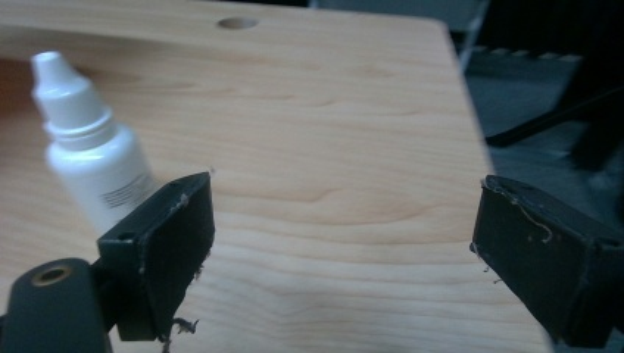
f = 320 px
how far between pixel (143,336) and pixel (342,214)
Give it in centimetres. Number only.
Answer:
11.0
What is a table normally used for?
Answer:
A table is normally used as a flat surface for putting things on, working or eating.
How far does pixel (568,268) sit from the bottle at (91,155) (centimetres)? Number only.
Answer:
15.0
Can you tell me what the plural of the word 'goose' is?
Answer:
Geese
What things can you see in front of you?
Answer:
I can see a small white bottle on a light wooden table, with my dark gripper fingers at the edges.
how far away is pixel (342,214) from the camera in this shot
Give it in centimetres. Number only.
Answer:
16.4
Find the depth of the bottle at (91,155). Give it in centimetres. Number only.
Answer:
12.1
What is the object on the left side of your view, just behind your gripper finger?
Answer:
A small white plastic bottle
